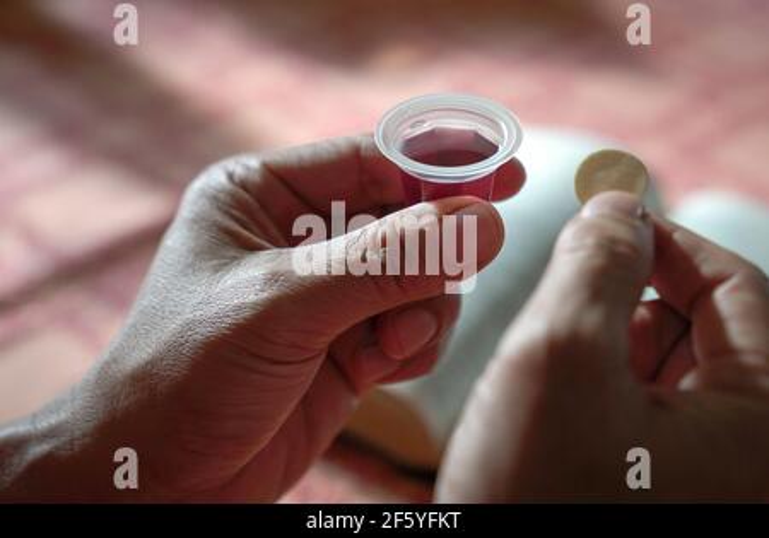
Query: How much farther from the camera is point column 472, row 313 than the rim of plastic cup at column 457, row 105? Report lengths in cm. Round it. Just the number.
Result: 11
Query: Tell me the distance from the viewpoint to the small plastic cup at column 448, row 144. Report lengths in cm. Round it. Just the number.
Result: 41
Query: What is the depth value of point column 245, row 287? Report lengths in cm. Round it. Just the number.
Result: 40
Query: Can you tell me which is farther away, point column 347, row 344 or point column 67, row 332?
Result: point column 67, row 332
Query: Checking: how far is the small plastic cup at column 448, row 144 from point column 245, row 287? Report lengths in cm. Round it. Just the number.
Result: 7
